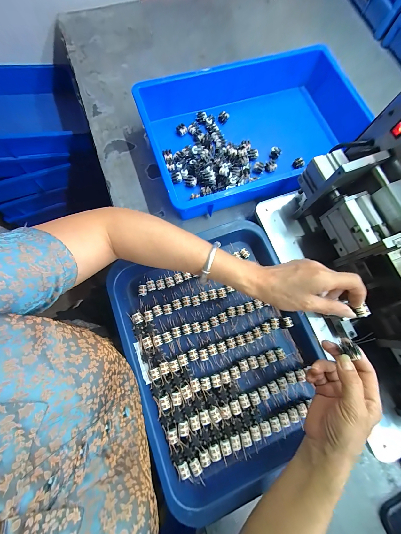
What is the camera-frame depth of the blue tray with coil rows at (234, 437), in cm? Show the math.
Edge pixels: (197, 233), (271, 484)
True span parallel to the image plane ≈ 43.8 cm
Span in the image = √((271 − 197)² + (484 − 233)²) = 262 px
Focal length ≈ 220 px
Distance from the camera = focal length × true span / span in the image = 220 × 43.8 / 262 = 36.8 cm
